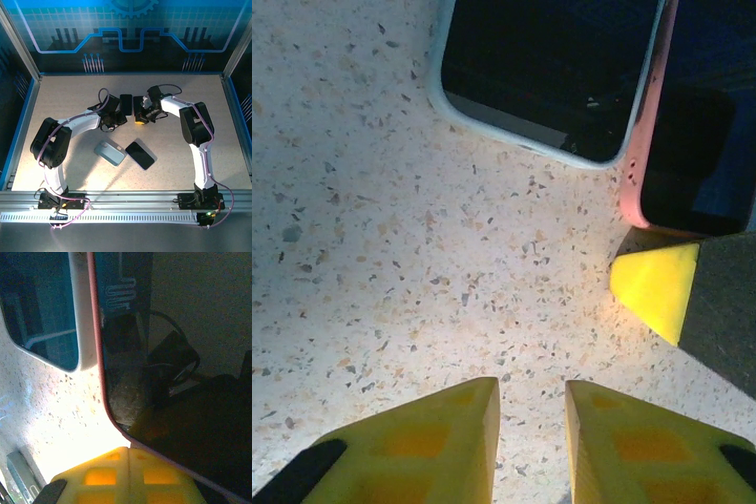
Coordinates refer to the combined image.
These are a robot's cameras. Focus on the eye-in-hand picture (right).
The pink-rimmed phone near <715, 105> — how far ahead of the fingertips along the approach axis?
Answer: approximately 10.7 centimeters
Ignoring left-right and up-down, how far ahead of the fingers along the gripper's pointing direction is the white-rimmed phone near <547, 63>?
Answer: approximately 7.2 centimeters
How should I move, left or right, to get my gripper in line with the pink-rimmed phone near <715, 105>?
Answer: right
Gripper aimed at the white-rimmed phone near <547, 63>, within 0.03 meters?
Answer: no
